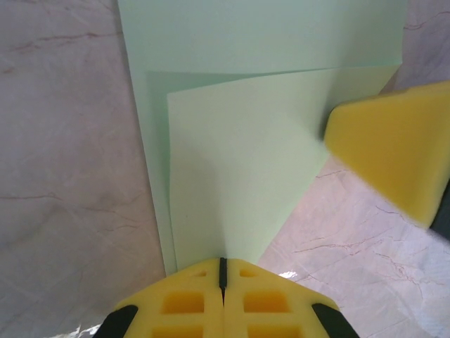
(1) Work out how far left or right the paper at pixel (247, 149) is from the claw. [centimeters] Reply in plain English.
Solution: The horizontal offset in the image from the tool tip to the paper at pixel (247, 149) is 0.7 cm right.
(2) Looking at this wrist-camera photo, should the end effector go up or down to be pointed right at the paper at pixel (247, 149)? Reply in plain English.
Solution: To be aimed dead at the paper at pixel (247, 149), I should move in my camera view up.
(3) Approach-axis distance from fingertips to the paper at pixel (247, 149), please. [centimeters] Reply in plain English.
Solution: Along where the gripper points, the separation between its tips and the paper at pixel (247, 149) is 0.9 cm.
